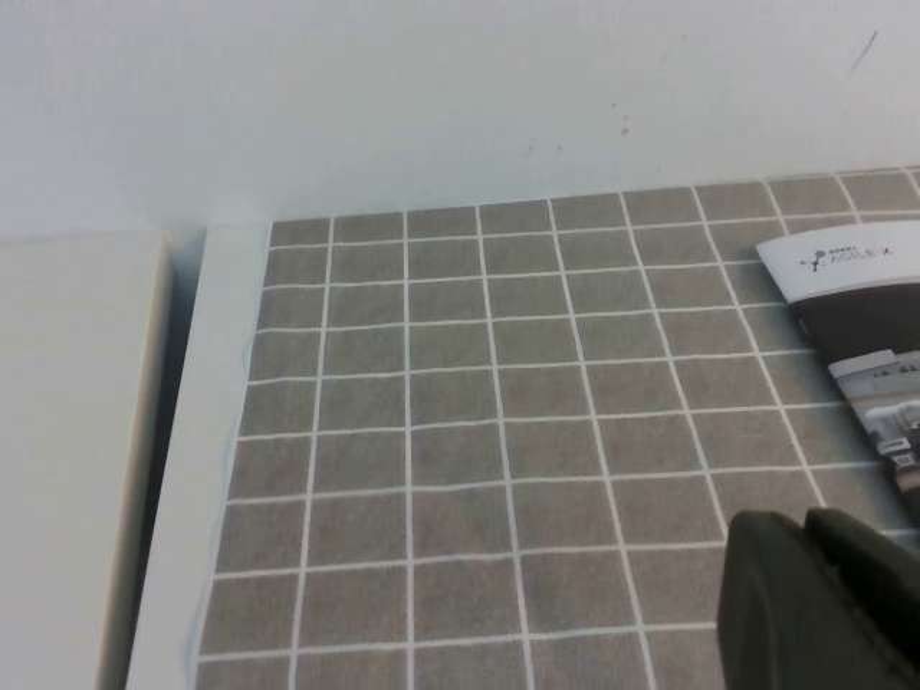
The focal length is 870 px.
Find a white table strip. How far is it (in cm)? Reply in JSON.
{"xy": [201, 475], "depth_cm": 47.4}
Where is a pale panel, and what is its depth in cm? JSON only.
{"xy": [72, 460], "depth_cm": 48.5}
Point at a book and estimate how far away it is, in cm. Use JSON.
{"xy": [856, 324], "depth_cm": 52.0}
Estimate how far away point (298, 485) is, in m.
0.466
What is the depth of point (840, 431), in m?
0.481
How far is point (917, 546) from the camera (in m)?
0.427
